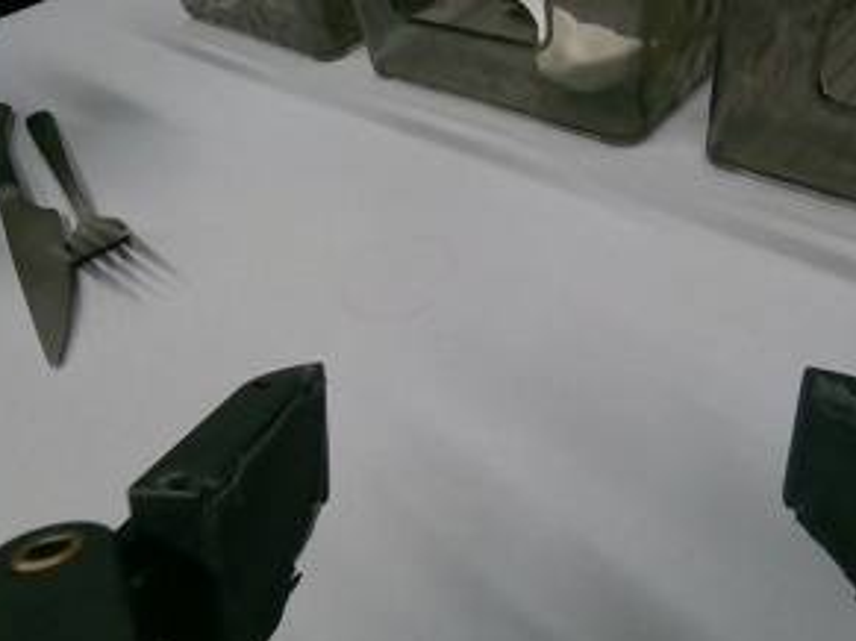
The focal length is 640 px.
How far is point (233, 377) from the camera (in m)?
0.19
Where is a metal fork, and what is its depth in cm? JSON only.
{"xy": [101, 233], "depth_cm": 24.8}
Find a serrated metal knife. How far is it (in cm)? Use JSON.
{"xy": [33, 224], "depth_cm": 26.2}
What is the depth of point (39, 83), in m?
0.36
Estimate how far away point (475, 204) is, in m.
0.22
